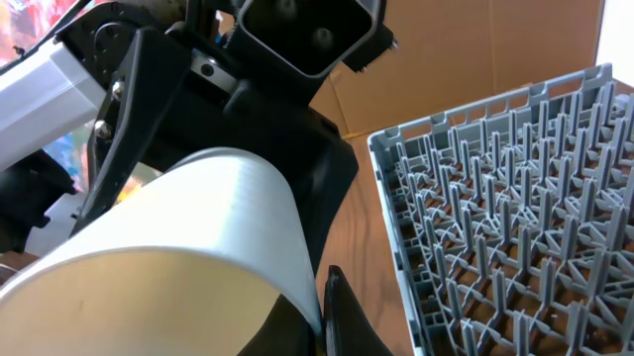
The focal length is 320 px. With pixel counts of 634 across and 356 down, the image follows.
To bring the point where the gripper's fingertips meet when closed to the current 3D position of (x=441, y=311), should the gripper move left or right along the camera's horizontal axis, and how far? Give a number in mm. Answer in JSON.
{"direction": "right", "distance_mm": 170}

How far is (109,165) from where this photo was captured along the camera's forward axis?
0.307 ft

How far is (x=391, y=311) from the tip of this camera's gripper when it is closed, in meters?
0.42

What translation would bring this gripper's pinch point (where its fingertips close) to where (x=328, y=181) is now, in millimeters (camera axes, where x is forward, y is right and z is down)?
(60, 7, -33)

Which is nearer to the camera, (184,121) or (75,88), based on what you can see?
(184,121)

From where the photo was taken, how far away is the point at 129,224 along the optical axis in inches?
2.75

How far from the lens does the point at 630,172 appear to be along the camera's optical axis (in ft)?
1.45

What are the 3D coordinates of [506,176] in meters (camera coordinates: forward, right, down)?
(0.559, 0.337, 0.000)

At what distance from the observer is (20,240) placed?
0.30m

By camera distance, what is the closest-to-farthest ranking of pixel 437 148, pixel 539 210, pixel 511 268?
pixel 511 268
pixel 539 210
pixel 437 148

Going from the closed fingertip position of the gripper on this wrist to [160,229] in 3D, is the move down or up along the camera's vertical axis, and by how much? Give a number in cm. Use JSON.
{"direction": "up", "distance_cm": 2.4}

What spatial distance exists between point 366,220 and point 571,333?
346 mm

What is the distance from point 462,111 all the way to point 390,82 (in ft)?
0.73

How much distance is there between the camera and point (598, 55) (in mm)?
736

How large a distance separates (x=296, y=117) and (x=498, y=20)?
767mm

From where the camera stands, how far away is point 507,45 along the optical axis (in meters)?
0.74

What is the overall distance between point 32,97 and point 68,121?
0.02 meters

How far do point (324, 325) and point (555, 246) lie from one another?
0.50m

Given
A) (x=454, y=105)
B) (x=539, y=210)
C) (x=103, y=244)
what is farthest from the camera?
(x=454, y=105)

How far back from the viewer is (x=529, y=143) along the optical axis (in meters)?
0.59

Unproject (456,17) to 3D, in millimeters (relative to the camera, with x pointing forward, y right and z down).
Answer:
(711, 317, -356)

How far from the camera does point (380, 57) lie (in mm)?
772

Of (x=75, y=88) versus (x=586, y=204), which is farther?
(x=586, y=204)

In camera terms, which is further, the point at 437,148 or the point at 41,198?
the point at 437,148

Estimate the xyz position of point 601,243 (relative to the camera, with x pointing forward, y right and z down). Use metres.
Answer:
(0.422, 0.381, 0.089)

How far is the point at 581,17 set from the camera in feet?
2.29

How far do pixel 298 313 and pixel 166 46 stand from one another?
0.10m
